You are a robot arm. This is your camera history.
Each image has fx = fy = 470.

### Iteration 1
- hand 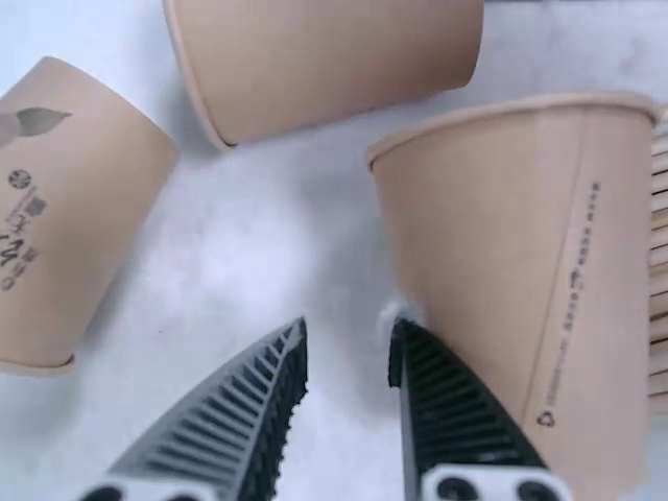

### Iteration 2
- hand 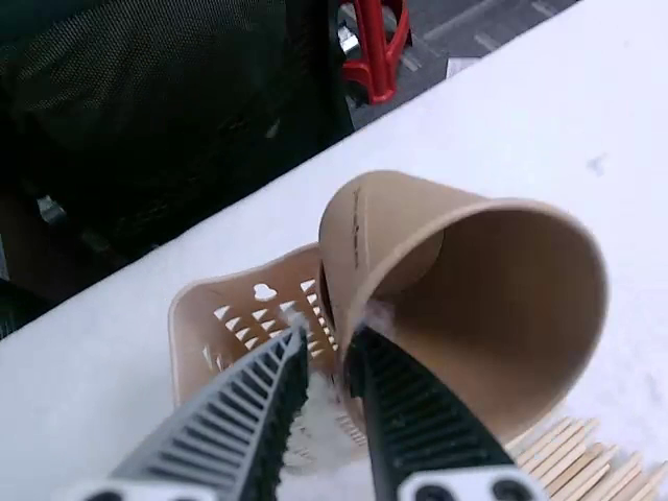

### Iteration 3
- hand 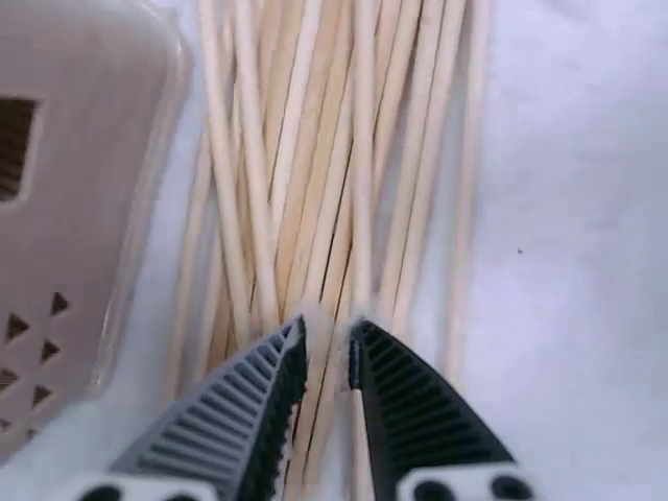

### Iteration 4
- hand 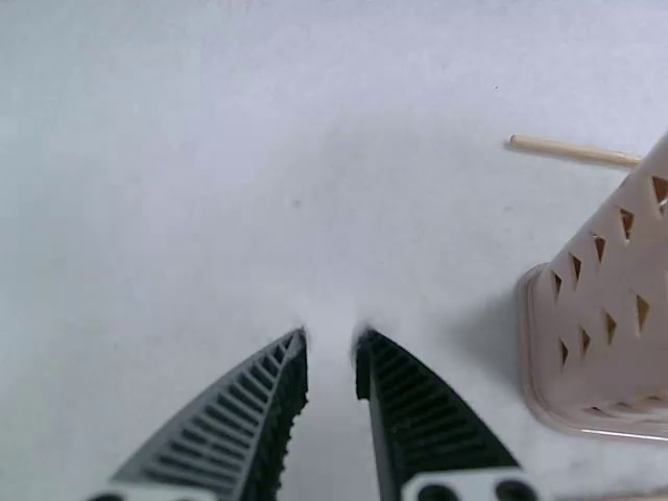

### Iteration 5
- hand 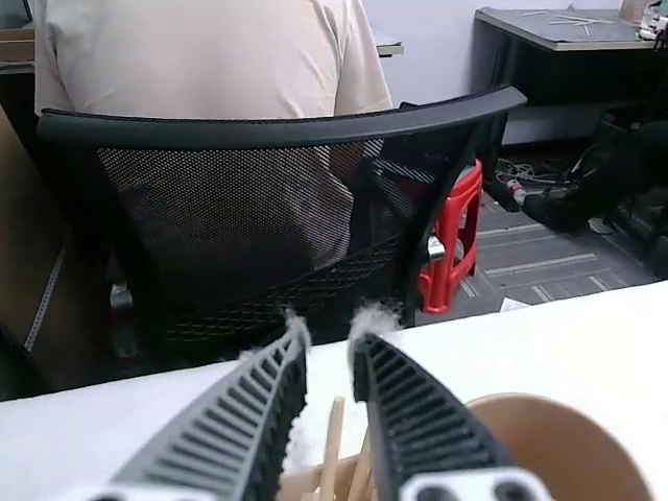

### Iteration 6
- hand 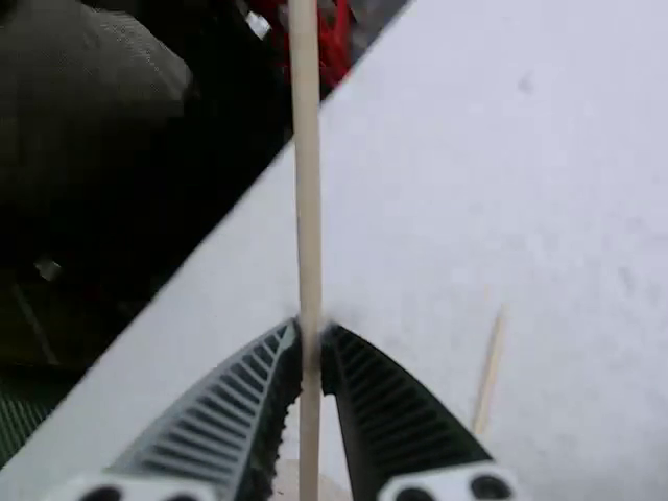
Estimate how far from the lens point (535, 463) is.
31.2 centimeters.
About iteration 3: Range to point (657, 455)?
15.9 centimeters.
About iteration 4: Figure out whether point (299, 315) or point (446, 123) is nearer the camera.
Point (299, 315).
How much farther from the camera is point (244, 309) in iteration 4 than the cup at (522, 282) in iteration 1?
10.0 centimeters.
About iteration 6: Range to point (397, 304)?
37.6 centimeters.
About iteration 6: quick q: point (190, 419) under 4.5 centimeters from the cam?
No.
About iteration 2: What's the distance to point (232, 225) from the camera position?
39.4 centimeters.
